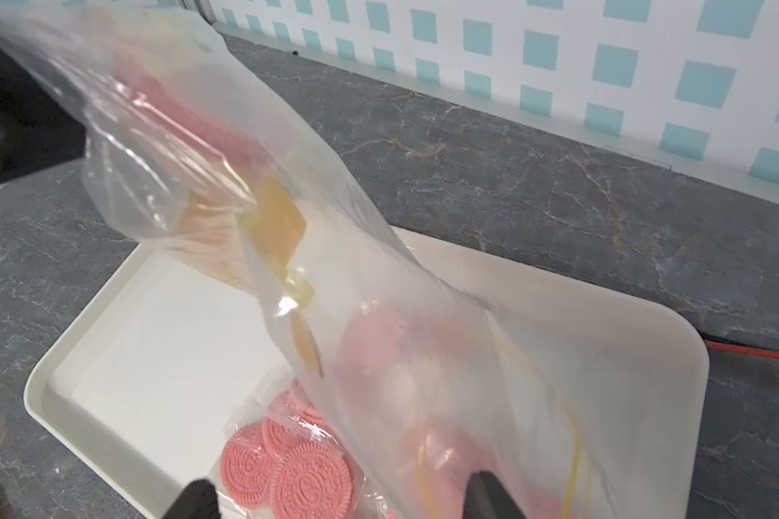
Measure the gap from the fingertips to the white tray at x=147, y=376. Round it.
30 centimeters

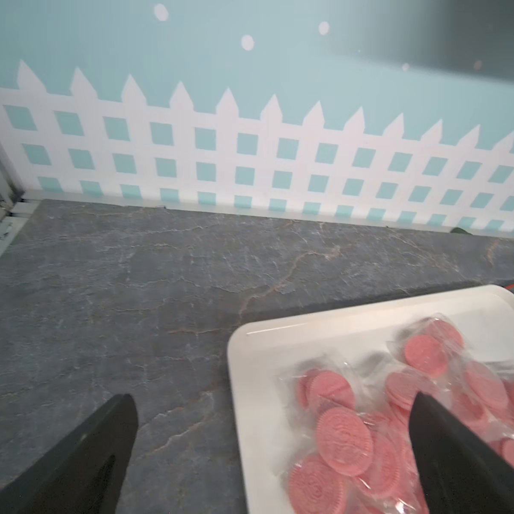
Measure the gap from the fingertips to the white tray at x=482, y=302. Round it.
42 centimeters

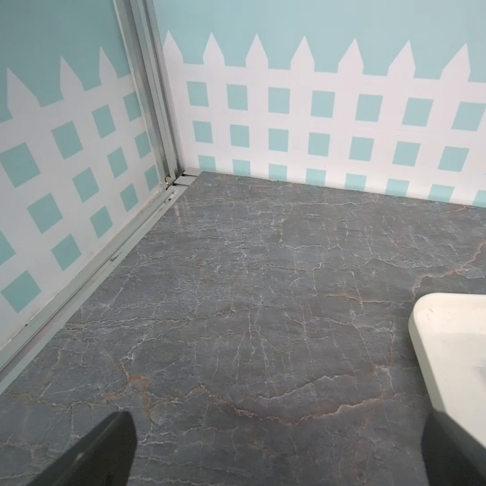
Measure the gap from the fingertips to the white tray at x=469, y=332. Round it.
21 centimeters

